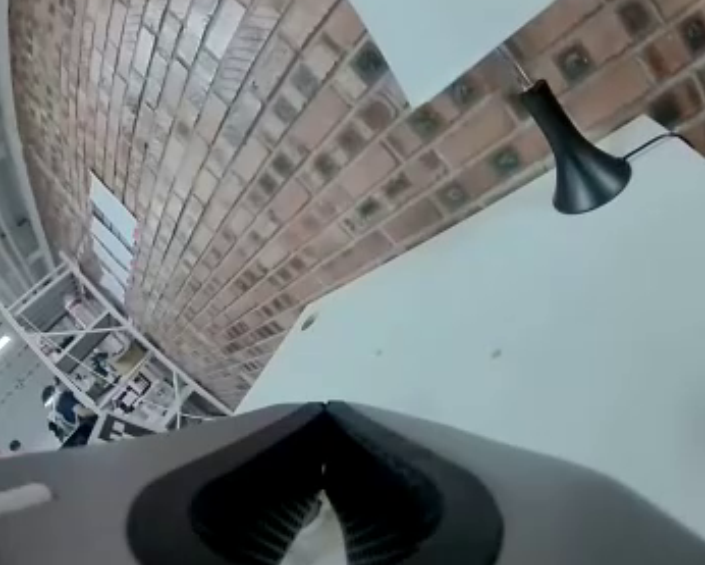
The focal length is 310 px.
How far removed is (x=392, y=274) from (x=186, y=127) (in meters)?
0.57

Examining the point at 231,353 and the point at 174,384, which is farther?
the point at 174,384

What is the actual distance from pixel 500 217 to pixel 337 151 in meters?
0.29

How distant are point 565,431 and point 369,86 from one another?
47.4 cm

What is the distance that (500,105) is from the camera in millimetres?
367

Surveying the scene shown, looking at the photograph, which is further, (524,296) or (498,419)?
(524,296)

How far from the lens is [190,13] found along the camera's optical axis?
0.40 m

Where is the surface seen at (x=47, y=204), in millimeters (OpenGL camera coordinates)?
(-1924, 454, -1382)

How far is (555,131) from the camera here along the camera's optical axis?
27.3 centimetres

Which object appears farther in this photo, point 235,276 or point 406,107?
point 235,276

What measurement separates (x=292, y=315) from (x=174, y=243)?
0.49 meters

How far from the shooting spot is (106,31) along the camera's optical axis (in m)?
0.47

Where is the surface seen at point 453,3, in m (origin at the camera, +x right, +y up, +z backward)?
(0.079, 0.203, -0.171)

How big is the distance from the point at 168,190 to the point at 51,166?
1.00 metres

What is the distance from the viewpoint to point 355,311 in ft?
1.87

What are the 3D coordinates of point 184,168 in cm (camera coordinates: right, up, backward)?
(-42.9, 28.9, -68.5)

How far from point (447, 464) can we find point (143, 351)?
8.201 ft

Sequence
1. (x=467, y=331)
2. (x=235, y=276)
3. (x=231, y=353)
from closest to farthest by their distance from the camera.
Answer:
1. (x=467, y=331)
2. (x=235, y=276)
3. (x=231, y=353)

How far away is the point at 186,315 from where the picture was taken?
1.32 m

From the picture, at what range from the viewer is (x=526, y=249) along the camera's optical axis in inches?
12.91

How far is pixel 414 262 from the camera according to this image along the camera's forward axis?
0.54m

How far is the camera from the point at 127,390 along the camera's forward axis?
1.95 meters

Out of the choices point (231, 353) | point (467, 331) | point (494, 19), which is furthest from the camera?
point (231, 353)
